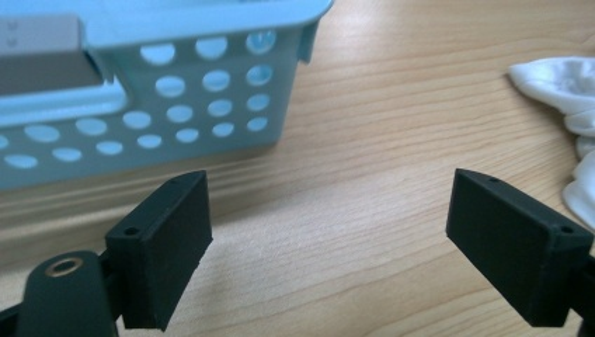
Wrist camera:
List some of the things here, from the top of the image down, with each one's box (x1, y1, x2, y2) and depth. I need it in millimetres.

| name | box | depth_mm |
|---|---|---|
| blue plastic basket | [0, 0, 333, 190] | 98 |
| white cloth | [509, 58, 595, 229] | 184 |

